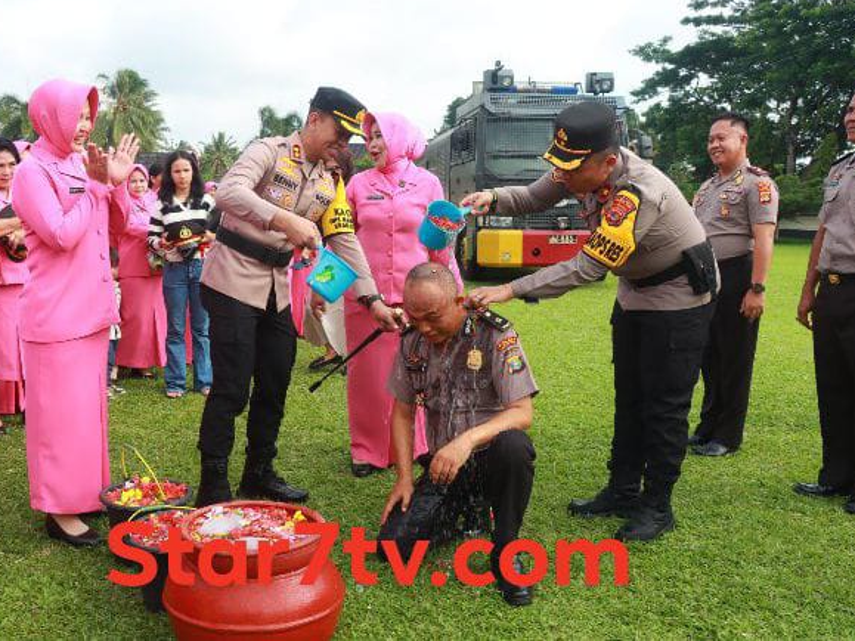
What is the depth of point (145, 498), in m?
3.33
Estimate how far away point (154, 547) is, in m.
2.96
